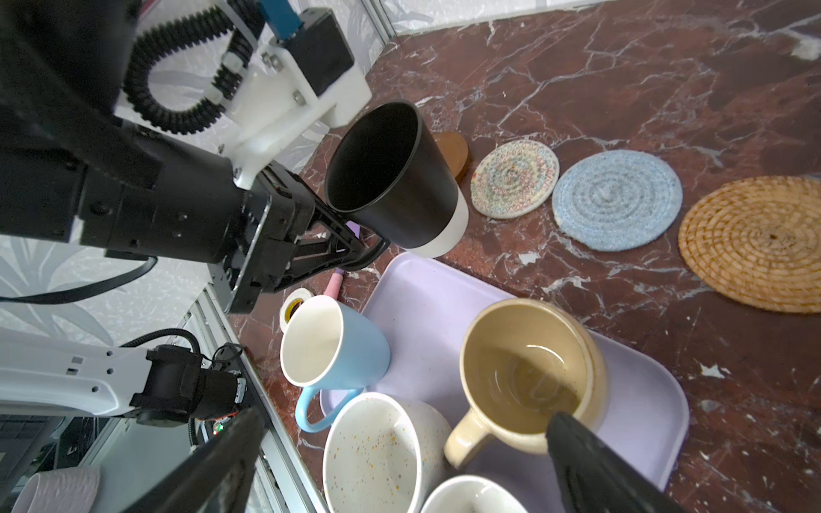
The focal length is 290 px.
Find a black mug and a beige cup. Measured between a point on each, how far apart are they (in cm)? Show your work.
Black mug: pixel (391, 187), depth ≈ 19.4 cm
Beige cup: pixel (531, 362), depth ≈ 26.2 cm
Difference in the image plane ≈ 18.2 cm
Depth difference = 26.2 - 19.4 = 6.8 cm
Total distance = √(difference in the image plane² + depth difference²) = √(18.2² + 6.8²) = 19.4 cm
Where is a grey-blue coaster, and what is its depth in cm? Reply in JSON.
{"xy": [617, 196], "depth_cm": 28.7}
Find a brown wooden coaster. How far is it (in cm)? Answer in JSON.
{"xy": [451, 143], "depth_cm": 43.3}
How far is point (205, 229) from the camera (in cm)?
14.4
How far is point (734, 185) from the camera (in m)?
0.24
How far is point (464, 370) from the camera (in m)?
0.21
